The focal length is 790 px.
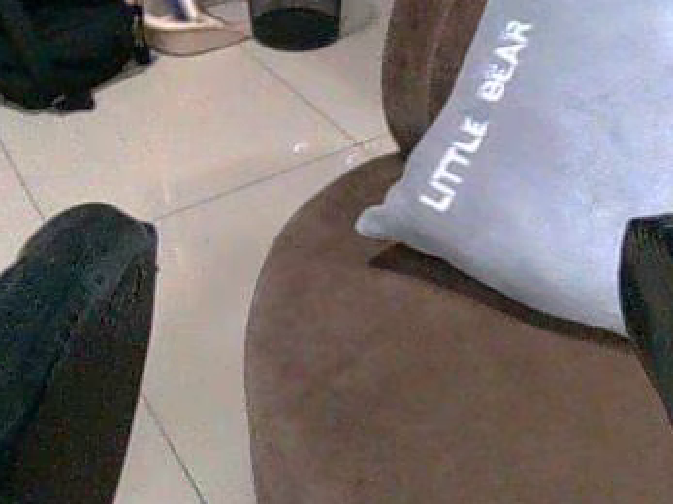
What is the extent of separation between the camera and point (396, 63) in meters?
0.707

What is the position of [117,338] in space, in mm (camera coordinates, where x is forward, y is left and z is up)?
(86, 24, -9)

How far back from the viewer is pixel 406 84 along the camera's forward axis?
27.72 inches

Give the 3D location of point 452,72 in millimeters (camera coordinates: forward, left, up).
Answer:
(661, -100, 153)

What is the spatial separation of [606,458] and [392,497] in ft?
0.433

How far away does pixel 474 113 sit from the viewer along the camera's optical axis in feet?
1.827

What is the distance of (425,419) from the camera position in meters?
0.515

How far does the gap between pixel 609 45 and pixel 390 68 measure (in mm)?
248

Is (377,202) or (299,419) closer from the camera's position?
(299,419)

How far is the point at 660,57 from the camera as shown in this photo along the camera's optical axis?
50.1 cm

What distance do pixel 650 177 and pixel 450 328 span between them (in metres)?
0.170

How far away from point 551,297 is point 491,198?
7.9cm

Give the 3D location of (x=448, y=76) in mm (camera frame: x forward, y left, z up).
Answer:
(665, -97, 151)

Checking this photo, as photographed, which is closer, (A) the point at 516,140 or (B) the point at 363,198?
(A) the point at 516,140

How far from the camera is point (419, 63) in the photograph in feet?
2.240

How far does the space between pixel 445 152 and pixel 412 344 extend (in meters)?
0.139

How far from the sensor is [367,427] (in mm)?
521

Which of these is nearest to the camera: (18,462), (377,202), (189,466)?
(18,462)

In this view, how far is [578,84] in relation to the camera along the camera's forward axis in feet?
1.697

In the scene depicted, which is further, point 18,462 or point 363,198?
point 363,198

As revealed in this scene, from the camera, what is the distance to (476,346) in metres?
0.550

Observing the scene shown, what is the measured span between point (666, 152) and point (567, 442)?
19.7 centimetres

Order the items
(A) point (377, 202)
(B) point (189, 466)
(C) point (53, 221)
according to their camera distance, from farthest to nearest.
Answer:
(B) point (189, 466), (A) point (377, 202), (C) point (53, 221)
